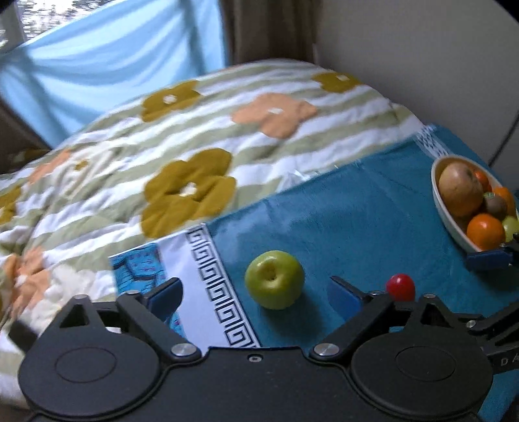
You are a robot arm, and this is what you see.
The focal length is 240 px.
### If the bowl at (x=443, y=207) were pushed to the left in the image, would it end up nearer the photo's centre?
yes

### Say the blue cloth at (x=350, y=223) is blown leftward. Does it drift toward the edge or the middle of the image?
the middle

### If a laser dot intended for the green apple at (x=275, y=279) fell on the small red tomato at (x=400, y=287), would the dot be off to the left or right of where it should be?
right

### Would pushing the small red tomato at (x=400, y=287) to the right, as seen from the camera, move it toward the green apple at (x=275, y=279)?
no

